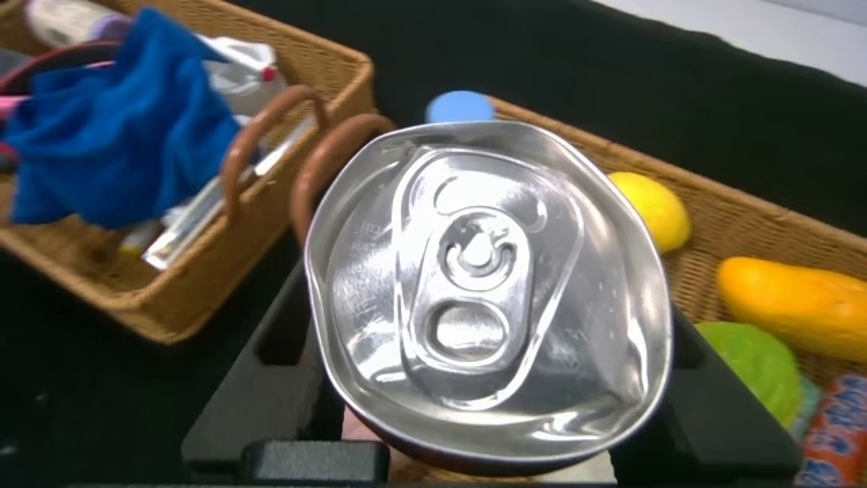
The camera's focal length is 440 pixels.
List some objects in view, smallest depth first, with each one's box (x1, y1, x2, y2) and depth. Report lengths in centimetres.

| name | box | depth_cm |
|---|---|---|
| blue bottle cap | [425, 91, 496, 123] | 21.4 |
| green round object | [696, 321, 802, 428] | 26.7 |
| yellow mango | [718, 258, 867, 362] | 29.1 |
| wicker basket | [0, 0, 374, 343] | 30.5 |
| blue cloth | [4, 8, 240, 228] | 31.1 |
| yellow lemon | [608, 172, 691, 252] | 32.3 |
| wicker basket | [393, 99, 867, 483] | 34.7 |

